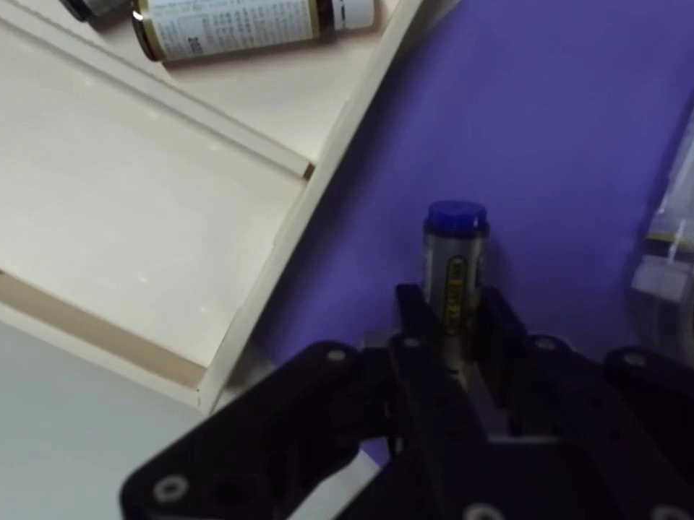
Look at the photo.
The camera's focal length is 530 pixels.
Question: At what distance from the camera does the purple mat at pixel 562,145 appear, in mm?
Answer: Looks like 203 mm.

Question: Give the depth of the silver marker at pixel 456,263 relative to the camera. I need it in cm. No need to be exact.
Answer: About 15 cm.

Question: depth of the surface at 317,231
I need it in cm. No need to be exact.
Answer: Roughly 20 cm from the viewpoint.

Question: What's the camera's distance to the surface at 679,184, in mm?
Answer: Around 186 mm.

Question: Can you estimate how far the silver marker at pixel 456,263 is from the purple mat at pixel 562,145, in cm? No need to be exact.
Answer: Somewhere around 8 cm.

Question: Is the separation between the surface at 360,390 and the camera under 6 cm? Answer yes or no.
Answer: No

